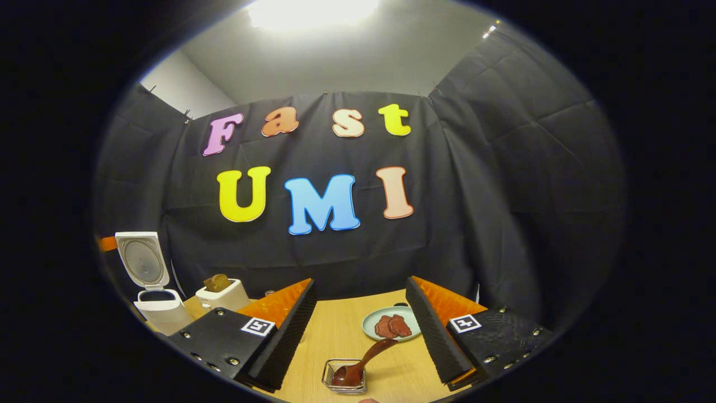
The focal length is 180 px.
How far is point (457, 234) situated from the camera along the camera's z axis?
88.3 centimetres

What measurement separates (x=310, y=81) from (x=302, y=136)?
6.235ft

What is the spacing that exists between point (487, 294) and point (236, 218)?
139.4 cm

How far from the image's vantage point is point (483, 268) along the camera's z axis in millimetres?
677

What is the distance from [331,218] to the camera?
0.94m

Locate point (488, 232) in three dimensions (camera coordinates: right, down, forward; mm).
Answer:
(626, 155, 693)

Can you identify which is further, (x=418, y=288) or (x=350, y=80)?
(x=350, y=80)

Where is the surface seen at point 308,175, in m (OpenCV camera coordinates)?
(-0.275, -0.178, 0.944)

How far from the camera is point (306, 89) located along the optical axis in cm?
214.8

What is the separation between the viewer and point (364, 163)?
100.6cm

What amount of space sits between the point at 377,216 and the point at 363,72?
2268mm

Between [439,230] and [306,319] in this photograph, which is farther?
[439,230]

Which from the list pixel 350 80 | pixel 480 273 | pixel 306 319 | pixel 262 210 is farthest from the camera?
pixel 350 80

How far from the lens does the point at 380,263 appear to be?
3.034ft

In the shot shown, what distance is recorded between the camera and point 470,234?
806mm

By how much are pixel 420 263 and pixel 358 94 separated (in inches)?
53.50

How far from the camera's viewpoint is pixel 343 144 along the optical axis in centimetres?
100.5
